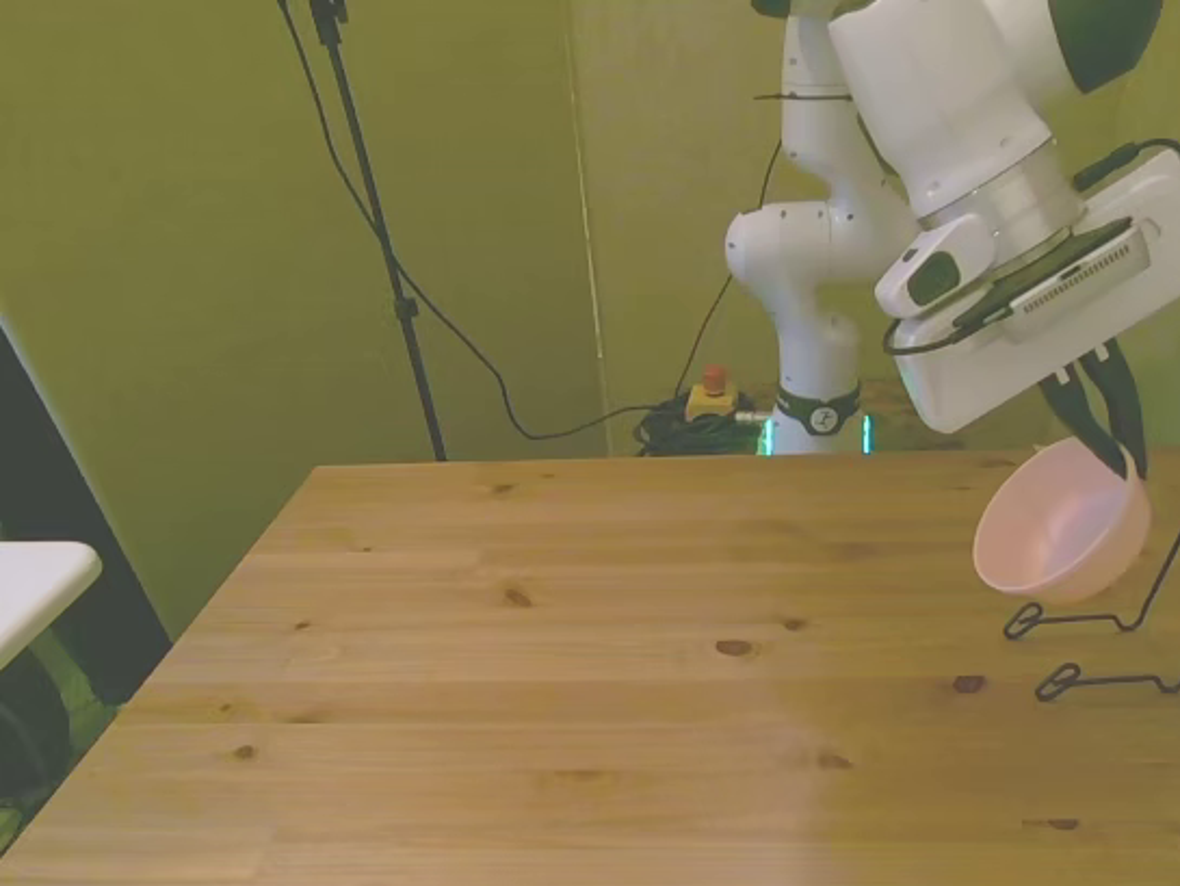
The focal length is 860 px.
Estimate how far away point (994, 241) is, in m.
0.49
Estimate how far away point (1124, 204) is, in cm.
50.1
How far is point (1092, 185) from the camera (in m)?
0.51
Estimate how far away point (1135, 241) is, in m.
0.51
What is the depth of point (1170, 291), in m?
0.52
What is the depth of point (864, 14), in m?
0.47
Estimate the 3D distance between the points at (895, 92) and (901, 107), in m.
0.009
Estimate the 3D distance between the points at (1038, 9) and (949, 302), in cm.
17.5
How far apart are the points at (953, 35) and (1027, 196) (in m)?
0.09
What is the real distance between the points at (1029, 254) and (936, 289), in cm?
5.6
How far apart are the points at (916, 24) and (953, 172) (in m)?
0.08
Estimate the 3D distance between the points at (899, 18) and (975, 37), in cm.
4.2
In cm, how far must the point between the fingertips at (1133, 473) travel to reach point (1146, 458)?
1.7
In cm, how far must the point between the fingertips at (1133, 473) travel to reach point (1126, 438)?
3.1
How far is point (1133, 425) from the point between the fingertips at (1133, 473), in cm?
3.7
